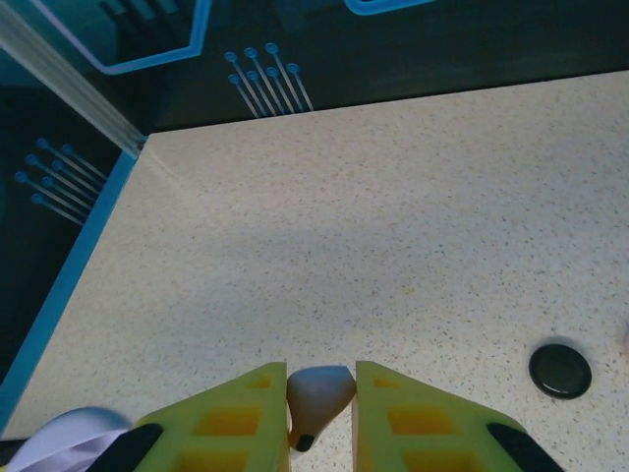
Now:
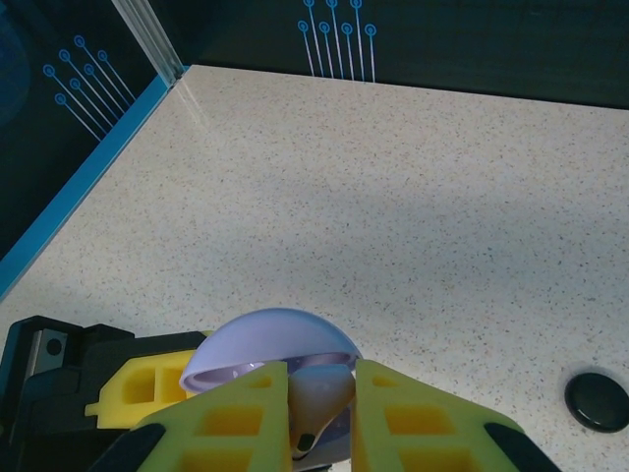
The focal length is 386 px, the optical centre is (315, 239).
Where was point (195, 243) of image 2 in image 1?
[179, 302]
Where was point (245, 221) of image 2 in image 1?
[219, 271]
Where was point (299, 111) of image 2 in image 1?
[250, 155]
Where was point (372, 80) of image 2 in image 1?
[311, 109]
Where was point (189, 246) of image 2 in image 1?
[174, 306]
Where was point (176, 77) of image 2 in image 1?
[139, 148]
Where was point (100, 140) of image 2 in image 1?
[82, 224]
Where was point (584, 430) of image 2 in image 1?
[553, 400]
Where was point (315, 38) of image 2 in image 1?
[248, 86]
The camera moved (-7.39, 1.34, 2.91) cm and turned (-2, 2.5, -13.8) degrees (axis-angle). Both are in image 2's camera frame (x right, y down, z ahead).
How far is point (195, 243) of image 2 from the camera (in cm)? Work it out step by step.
Match in image 1: (179, 302)
Lens distortion: small
Without the rotation = (179, 302) rotated by (2, -2.5, 13.8) degrees = (151, 253)
Disparity in x = 151 - 195 = -44 px
Pixels from centre = 151 - 315 = -164 px
Depth = (focal length * move right - pixels from centre * move ahead) / disparity = (386 * (-7.39) - (-164) * 2.91) / (-44) = (-2852.54 - (-477.24)) / (-44) = -2375.3 / (-44) = 54.0 cm
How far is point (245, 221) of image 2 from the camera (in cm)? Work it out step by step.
Match in image 1: (219, 271)
Lens distortion: small
Without the rotation = (219, 271) rotated by (2, -2.5, 13.8) degrees = (198, 232)
Disparity in x = 198 - 245 = -47 px
Pixels from centre = 198 - 315 = -117 px
Depth = (focal length * move right - pixels from centre * move ahead) / disparity = (386 * (-7.39) - (-117) * 2.91) / (-47) = (-2852.54 - (-340.47)) / (-47) = -2512.07 / (-47) = 53.4 cm
